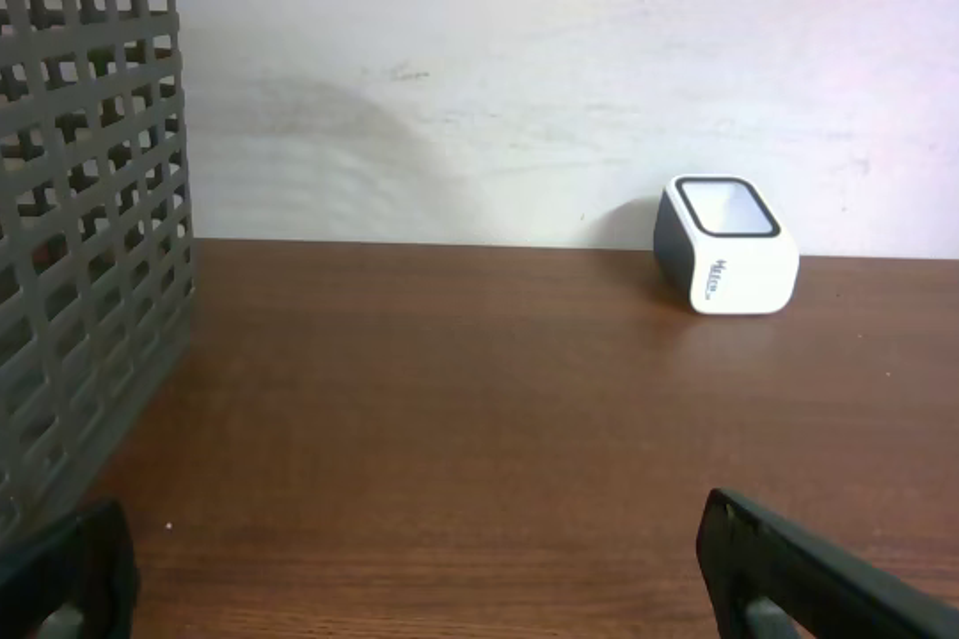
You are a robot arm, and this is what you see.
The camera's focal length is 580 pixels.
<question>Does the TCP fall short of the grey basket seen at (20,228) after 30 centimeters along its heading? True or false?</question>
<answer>false</answer>
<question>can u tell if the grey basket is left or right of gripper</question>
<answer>left</answer>
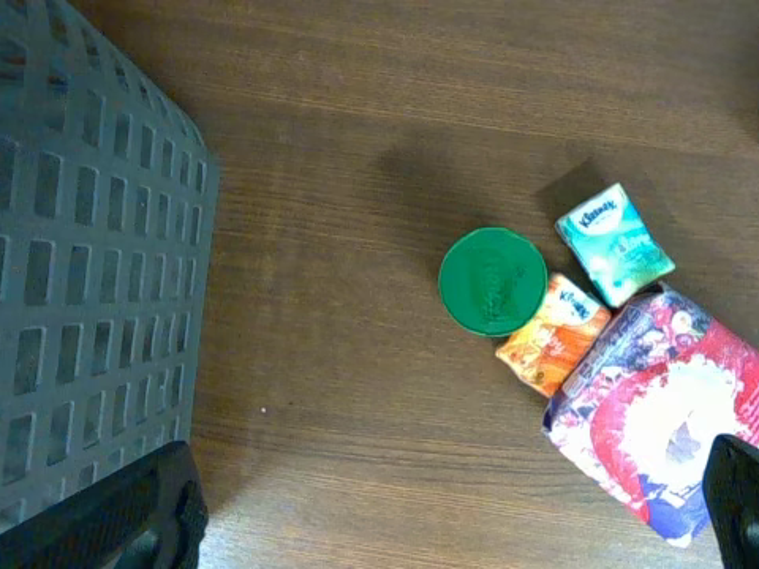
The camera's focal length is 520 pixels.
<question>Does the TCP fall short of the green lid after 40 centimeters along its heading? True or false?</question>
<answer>false</answer>
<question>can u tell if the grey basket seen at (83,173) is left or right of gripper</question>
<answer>left</answer>
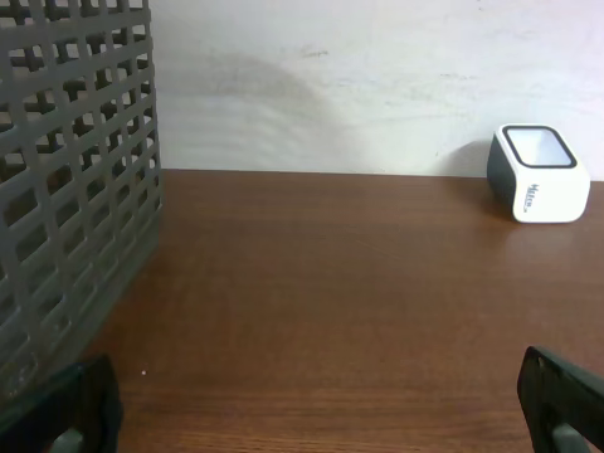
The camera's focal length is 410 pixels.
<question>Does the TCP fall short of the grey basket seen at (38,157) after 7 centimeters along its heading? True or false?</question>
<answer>true</answer>
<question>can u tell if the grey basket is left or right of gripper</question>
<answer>left</answer>
